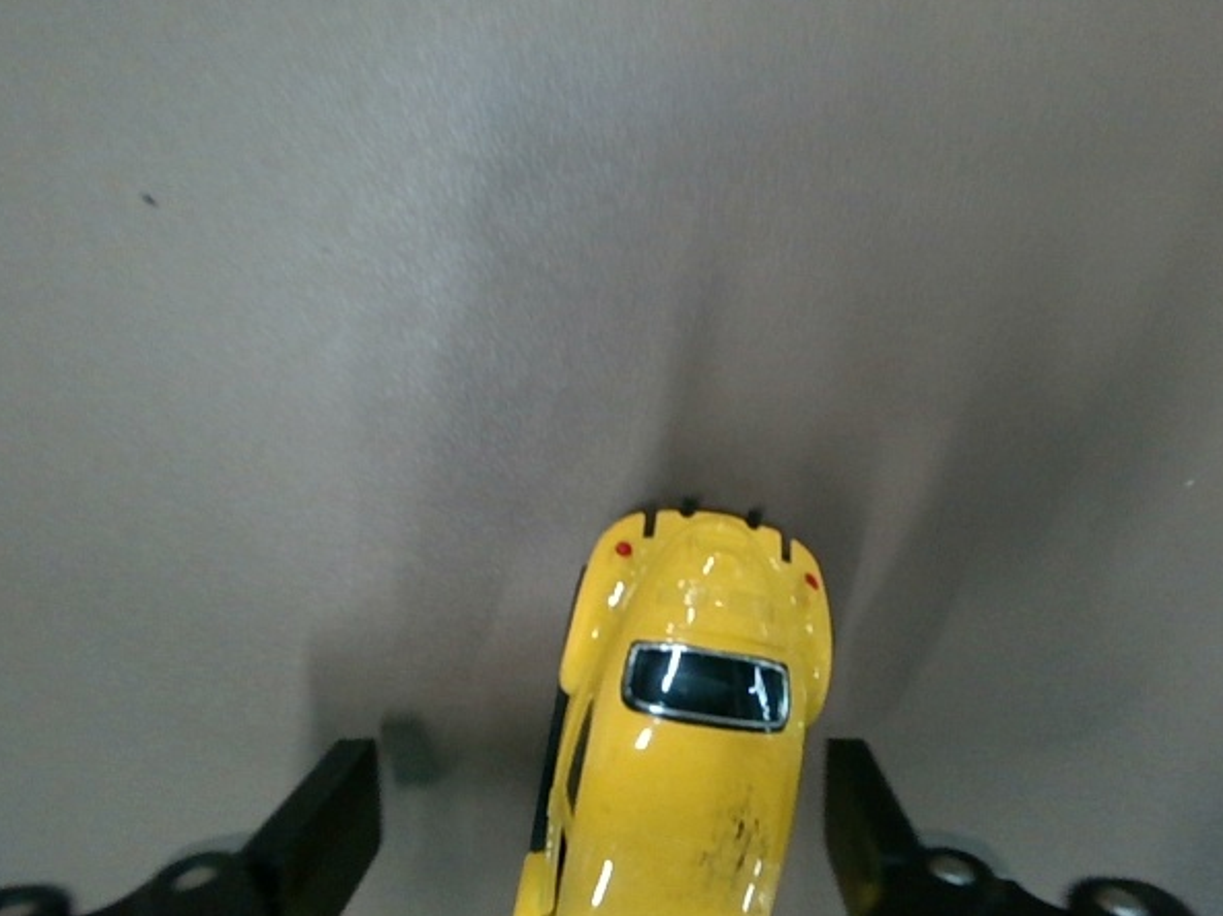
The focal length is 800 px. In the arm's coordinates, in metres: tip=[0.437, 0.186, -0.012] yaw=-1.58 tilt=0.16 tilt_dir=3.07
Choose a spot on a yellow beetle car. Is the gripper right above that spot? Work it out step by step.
Yellow beetle car: at (687, 778)
Where the gripper would land: (603, 758)
Offset right in the picture ≈ 0.016 m
Offset up in the picture ≈ 0.024 m (measured in the arm's xy plane; from this camera angle, the point appears below the landing spot)
Picture right, in the arm's axes = (cos(yaw), sin(yaw)) = (cos(-1.58), sin(-1.58)) = (-0.009, -1.000)
Picture up, in the arm's axes = (-sin(yaw), cos(yaw)) = (1.000, -0.009)
Move = offset right × picture right + offset up × picture up = 0.016 × (-0.009, -1.000) + 0.024 × (1.000, -0.009) = (0.024, -0.016) m
New position = tip + move = (0.437, 0.186) + (0.024, -0.016) = (0.461, 0.170) m
Distance to move = √(0.024² + (-0.016)²) = 0.029 m
Lined up (within 0.02 m)? 0.029 ≥ 0.02, so no
